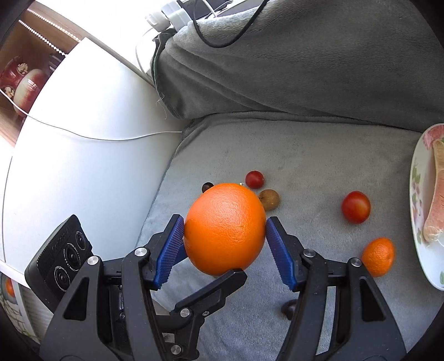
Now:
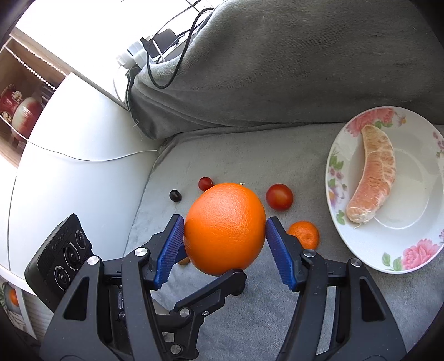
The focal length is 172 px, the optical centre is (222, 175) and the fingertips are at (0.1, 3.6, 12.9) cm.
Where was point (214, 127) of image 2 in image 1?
[261, 110]
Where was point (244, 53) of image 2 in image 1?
[345, 27]
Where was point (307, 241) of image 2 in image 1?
[388, 261]
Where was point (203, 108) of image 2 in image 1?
[258, 85]
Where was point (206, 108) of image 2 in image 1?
[261, 86]
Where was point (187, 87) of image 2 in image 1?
[250, 53]
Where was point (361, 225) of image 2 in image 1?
[431, 245]
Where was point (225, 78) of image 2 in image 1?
[311, 50]
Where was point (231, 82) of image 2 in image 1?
[317, 56]
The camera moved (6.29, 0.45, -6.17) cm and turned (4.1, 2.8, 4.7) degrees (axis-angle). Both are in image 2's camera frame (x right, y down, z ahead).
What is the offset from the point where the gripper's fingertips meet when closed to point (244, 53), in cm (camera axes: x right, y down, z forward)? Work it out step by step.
In image 1: (345, 27)
Lens distortion: too large to triangulate
Depth ≈ 14.6 cm
Right of the camera ≈ 2.3 cm
Down from the camera ≈ -12.8 cm
From the fingertips = (right, down, depth) - fingertips = (2.3, -12.8, 14.6) - (0.1, 3.6, 12.9) = (2.2, -16.4, 1.7) cm
Between the fingers? no
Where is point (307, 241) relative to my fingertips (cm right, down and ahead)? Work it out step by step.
In image 1: (388, 261)
Lens distortion: too large to triangulate
Depth ≈ 14.1 cm
Right of the camera ≈ 8.1 cm
Down from the camera ≈ 6.3 cm
From the fingertips = (right, down, depth) - fingertips = (8.1, 6.3, 14.1) - (0.1, 3.6, 12.9) = (8.0, 2.7, 1.2) cm
Between the fingers? no
